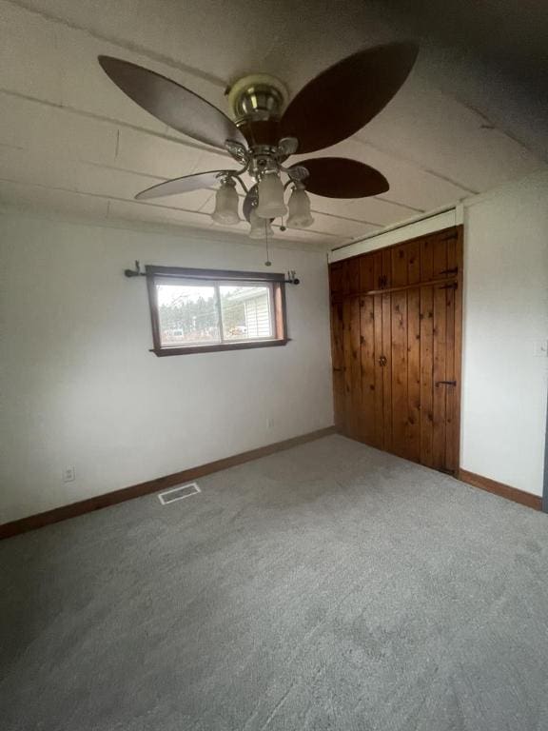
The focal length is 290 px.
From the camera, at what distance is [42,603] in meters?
1.51

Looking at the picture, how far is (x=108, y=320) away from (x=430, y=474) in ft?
10.1

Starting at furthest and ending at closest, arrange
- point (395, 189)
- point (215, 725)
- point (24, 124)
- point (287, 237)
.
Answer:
point (287, 237) → point (395, 189) → point (24, 124) → point (215, 725)

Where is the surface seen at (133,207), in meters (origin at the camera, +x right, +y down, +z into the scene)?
(-1.03, -1.15, 2.12)

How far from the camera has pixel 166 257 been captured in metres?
2.57

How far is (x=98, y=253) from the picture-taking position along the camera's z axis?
90.7 inches

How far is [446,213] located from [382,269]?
2.29ft

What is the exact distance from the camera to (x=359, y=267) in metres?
3.19

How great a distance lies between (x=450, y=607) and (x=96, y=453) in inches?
99.5

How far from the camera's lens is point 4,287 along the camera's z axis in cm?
201

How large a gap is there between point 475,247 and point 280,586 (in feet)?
8.86

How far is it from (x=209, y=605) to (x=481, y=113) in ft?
8.55

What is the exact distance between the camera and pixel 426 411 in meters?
2.72

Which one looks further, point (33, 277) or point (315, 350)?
point (315, 350)

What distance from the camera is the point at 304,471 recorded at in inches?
110

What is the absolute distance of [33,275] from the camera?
82.3 inches

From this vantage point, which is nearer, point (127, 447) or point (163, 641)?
point (163, 641)

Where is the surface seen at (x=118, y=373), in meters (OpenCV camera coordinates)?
(-1.31, 0.07, 2.44)

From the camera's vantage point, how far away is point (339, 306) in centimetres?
348

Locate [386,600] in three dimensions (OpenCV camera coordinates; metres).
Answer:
(0.56, 1.16, 1.43)

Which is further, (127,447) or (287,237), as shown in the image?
(287,237)

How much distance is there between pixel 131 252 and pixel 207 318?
2.78ft

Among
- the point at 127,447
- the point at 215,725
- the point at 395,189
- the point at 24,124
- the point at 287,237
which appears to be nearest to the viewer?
the point at 215,725
